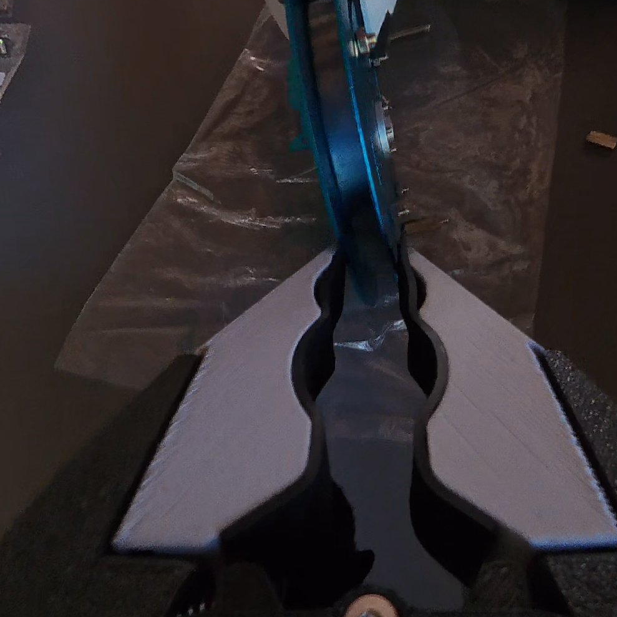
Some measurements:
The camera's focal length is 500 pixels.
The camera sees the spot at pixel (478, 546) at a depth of 67 mm.
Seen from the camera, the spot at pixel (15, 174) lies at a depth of 246 mm.
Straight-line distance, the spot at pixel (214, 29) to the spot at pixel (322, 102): 190 mm.
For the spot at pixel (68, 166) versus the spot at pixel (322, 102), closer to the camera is the spot at pixel (322, 102).
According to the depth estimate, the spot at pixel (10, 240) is 231 mm from the camera.
